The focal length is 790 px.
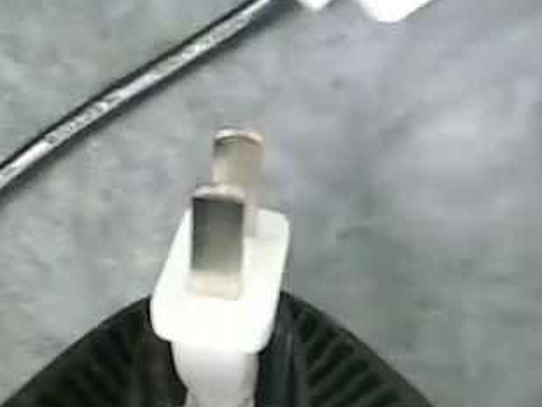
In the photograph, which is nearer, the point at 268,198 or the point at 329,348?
the point at 329,348

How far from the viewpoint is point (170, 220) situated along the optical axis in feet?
0.51

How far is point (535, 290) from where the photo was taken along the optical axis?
0.539 feet

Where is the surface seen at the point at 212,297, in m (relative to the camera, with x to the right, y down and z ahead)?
(-0.009, 0.014, 0.115)

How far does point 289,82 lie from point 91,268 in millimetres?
53

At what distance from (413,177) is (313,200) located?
2.0cm

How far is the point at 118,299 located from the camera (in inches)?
6.26

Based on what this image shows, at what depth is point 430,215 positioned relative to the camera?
0.16 m

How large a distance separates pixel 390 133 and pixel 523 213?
3.3 cm

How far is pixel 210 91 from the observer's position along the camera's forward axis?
0.14 m

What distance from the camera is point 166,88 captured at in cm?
14.4

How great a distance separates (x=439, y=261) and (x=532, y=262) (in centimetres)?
1.9

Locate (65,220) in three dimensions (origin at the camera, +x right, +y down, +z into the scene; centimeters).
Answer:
(-4.0, 0.3, 15.3)

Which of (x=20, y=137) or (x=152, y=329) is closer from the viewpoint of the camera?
(x=152, y=329)

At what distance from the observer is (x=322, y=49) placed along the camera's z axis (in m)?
0.14

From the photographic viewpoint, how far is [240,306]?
115 mm

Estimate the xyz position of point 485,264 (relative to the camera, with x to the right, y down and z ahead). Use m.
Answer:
(0.044, 0.013, 0.161)

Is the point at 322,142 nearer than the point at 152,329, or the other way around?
the point at 152,329

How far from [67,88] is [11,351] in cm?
5.7

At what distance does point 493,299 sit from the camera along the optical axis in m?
0.16

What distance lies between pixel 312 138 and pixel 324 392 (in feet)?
0.18
